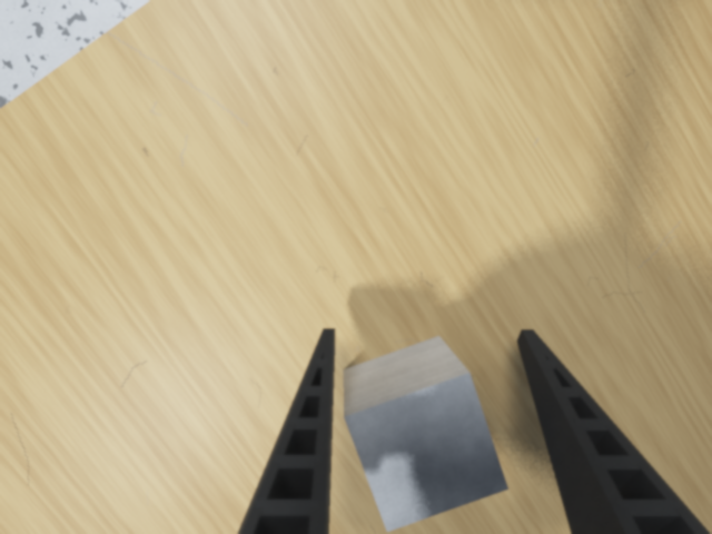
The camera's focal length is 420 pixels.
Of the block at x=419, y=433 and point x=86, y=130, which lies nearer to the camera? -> the block at x=419, y=433
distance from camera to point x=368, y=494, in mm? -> about 174 mm
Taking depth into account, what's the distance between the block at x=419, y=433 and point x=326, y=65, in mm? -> about 131 mm
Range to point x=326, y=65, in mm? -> about 154 mm
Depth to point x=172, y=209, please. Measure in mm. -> about 159 mm
